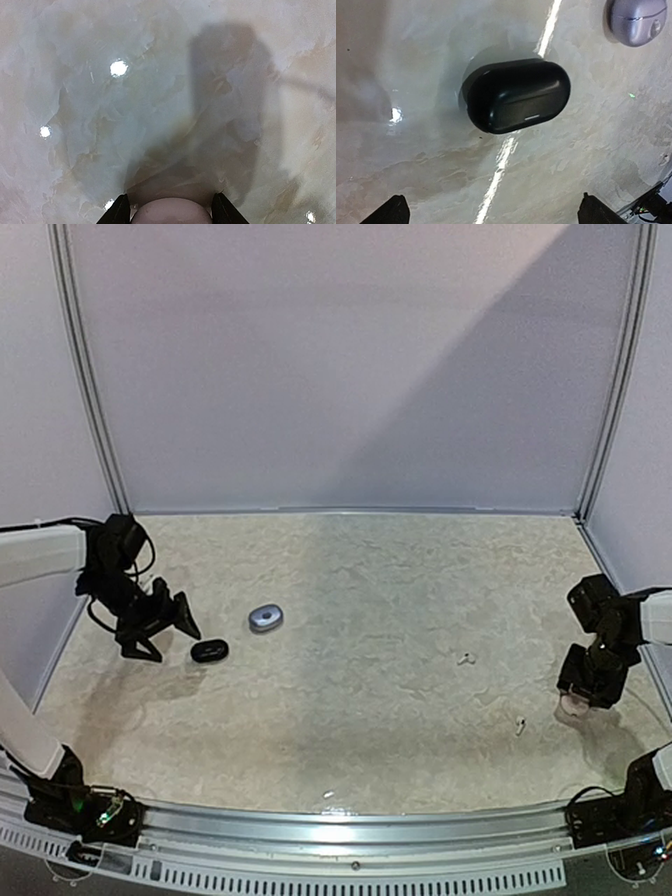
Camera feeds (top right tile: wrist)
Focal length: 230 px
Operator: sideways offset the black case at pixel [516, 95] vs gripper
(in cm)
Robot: right: 1.2 centimetres
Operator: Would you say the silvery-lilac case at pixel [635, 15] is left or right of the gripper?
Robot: right
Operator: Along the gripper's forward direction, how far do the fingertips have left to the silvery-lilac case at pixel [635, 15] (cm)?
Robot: around 8.3 centimetres
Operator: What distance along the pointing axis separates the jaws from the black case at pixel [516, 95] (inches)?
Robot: around 1.8 inches
